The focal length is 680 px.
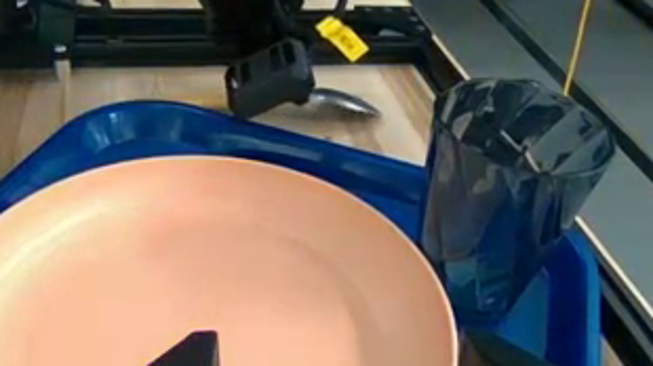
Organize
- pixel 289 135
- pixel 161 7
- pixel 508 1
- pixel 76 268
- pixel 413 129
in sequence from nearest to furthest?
pixel 76 268 → pixel 289 135 → pixel 413 129 → pixel 161 7 → pixel 508 1

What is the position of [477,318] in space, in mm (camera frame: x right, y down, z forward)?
(83, 76, 382)

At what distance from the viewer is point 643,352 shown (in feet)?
1.226

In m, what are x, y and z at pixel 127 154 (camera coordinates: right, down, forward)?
(-0.138, -0.019, 0.467)

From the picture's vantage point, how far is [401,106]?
0.578m

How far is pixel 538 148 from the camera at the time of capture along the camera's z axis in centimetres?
35.5

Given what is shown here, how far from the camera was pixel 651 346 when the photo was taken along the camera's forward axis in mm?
374

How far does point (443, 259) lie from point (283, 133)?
0.553 feet

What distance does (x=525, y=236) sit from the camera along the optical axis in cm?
33.9

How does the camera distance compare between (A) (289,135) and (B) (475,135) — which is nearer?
(B) (475,135)

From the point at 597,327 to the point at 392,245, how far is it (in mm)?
117

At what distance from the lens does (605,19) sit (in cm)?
313.2

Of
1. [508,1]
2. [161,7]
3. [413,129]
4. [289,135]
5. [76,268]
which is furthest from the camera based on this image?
[508,1]

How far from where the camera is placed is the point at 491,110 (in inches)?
14.51

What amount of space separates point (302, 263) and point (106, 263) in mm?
110

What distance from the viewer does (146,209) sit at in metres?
0.395

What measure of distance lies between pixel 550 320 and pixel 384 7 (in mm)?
395

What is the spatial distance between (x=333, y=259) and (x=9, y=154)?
23.8 cm

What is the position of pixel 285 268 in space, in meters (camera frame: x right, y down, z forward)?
(-0.024, 0.049, 0.391)

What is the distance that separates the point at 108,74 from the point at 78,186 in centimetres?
20.4

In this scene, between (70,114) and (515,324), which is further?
(70,114)

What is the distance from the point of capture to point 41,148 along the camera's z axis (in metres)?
0.438

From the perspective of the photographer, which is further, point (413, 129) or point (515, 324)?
point (413, 129)
